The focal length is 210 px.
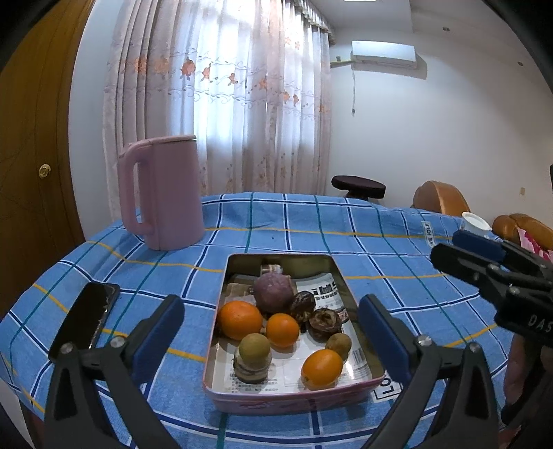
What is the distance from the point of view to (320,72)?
179.8 centimetres

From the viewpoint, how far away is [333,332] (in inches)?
8.04

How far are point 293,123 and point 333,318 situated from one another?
1.886 m

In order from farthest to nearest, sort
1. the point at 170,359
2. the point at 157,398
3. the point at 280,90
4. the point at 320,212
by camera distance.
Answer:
the point at 280,90 > the point at 320,212 > the point at 170,359 > the point at 157,398

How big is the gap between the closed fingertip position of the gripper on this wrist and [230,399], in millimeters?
89

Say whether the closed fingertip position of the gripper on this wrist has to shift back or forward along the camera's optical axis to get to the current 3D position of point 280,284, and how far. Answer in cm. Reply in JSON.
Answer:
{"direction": "forward", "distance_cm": 10.3}

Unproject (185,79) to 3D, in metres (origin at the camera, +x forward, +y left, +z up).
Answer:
(0.791, 0.434, 0.796)

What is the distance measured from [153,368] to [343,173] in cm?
276.8

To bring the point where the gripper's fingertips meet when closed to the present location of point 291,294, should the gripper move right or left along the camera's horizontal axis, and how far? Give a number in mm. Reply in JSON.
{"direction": "right", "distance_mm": 24}

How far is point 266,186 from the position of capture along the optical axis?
1.521m

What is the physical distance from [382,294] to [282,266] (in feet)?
0.527

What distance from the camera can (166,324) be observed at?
0.276 ft

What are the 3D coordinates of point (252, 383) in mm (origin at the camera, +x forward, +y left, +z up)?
(162, 17, -138)

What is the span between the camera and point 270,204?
48.9cm

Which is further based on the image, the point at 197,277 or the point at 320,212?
the point at 320,212

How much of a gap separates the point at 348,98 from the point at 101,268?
111.73 inches

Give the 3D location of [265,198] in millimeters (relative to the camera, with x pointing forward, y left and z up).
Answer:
(502, 12, 92)

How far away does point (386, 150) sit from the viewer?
2.121 meters

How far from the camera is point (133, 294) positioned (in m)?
0.251

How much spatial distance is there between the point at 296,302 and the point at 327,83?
264.1 cm

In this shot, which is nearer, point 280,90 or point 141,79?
point 141,79

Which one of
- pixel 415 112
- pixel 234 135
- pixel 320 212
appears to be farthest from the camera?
pixel 415 112

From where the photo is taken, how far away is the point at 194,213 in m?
0.397

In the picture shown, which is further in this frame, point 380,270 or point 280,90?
point 280,90

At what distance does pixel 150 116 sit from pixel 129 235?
70.7 centimetres

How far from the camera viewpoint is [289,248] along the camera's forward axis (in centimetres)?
40.4

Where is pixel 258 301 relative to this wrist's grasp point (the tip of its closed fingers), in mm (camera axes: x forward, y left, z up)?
(106, 14, -41)
